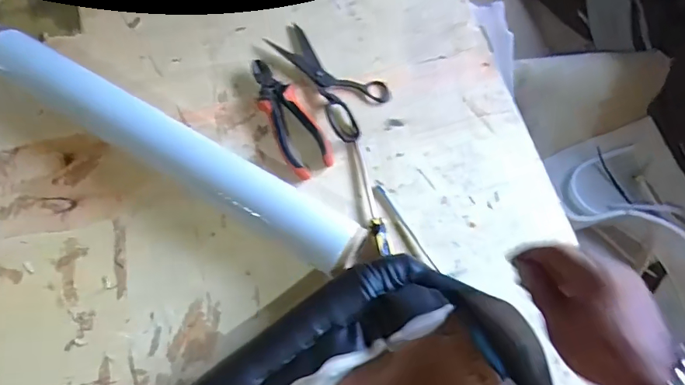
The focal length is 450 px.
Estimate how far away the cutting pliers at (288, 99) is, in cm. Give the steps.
Opposite edges: (258, 59), (326, 166)
Real size parallel to the image plane ≈ 16.2 cm
Size in pixels = √((326 - 258)² + (166 - 59)²) = 127 px
Depth = focal length · real size / size in pixels = 450 · 16.2 / 127 = 57.4 cm
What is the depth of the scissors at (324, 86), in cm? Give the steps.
Opposite edges: (267, 39), (347, 143)
Real size parallel to the image plane ≈ 17.4 cm
Size in pixels = √((347 - 267)² + (143 - 39)²) = 131 px
Depth = focal length · real size / size in pixels = 450 · 17.4 / 131 = 59.8 cm
